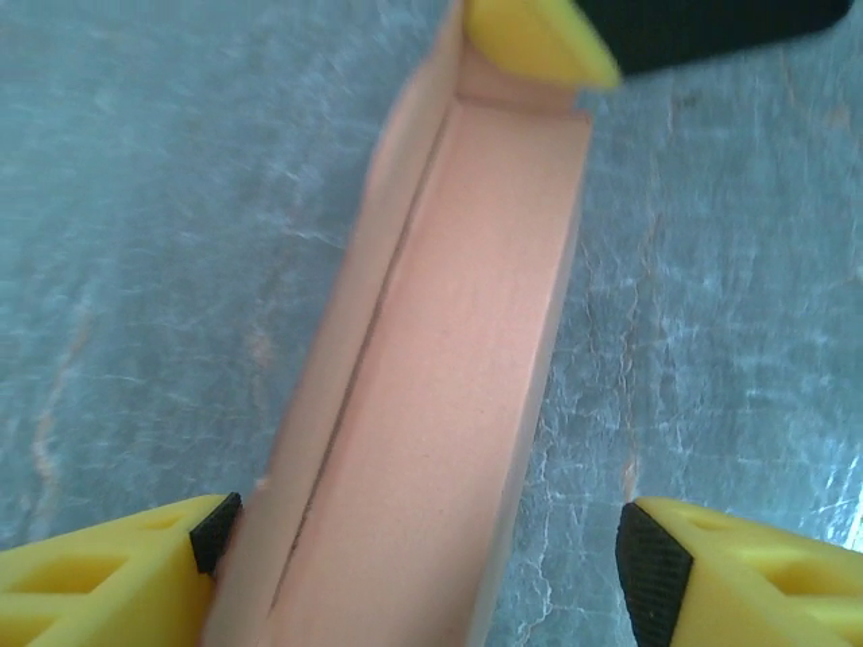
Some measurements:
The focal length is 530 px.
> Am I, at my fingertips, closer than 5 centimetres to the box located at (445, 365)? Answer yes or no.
Yes.
